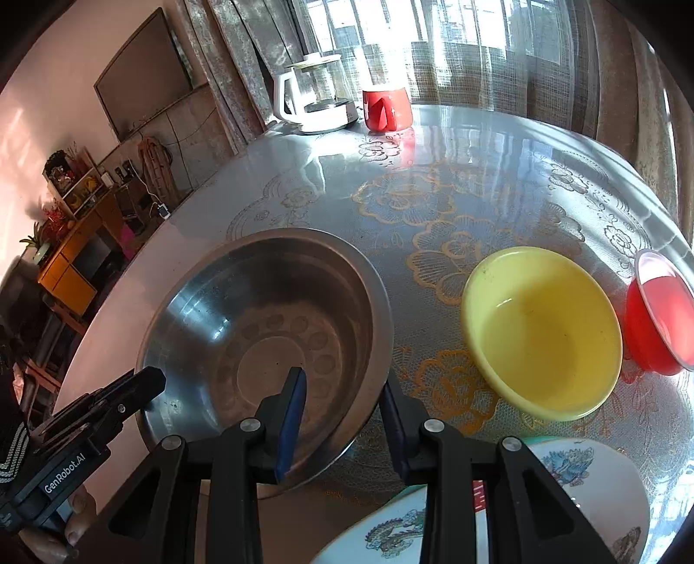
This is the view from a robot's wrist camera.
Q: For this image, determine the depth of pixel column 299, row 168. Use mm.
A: 381
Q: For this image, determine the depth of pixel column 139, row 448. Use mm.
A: 160
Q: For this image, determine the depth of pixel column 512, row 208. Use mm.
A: 236
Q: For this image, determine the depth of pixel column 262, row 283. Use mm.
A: 191
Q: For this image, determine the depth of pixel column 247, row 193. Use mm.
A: 369
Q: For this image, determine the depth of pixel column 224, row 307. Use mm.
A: 190
